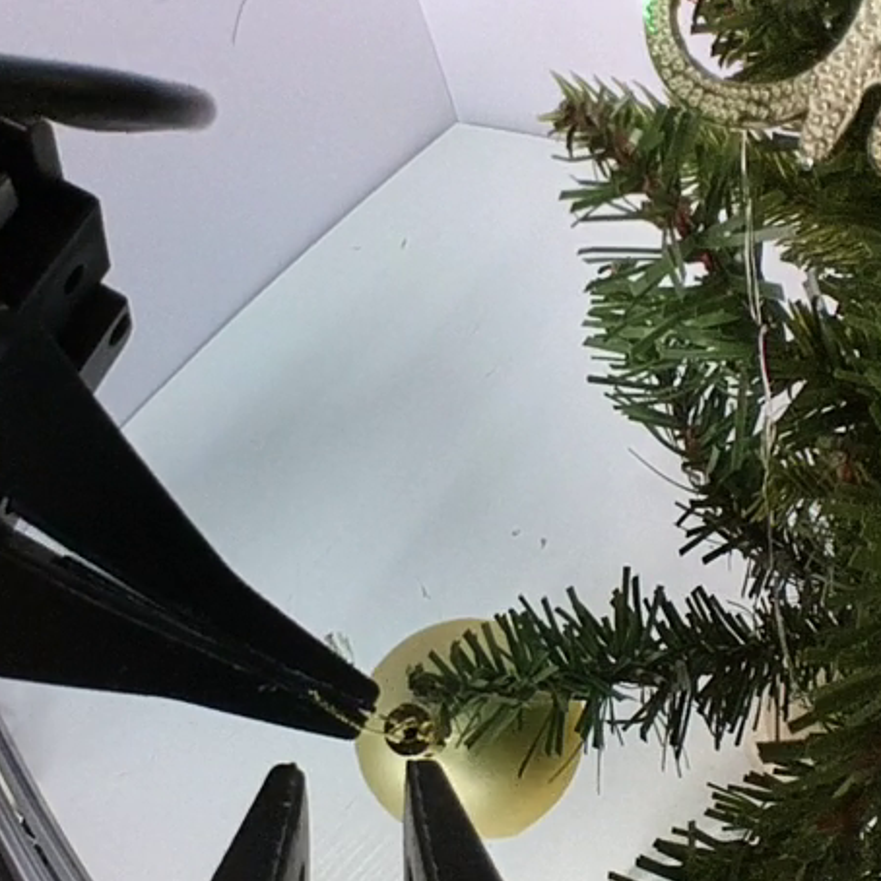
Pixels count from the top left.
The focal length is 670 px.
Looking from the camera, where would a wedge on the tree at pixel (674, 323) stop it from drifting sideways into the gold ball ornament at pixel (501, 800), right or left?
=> Left
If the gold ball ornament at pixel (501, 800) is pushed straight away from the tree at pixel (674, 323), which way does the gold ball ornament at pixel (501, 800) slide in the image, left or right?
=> Left
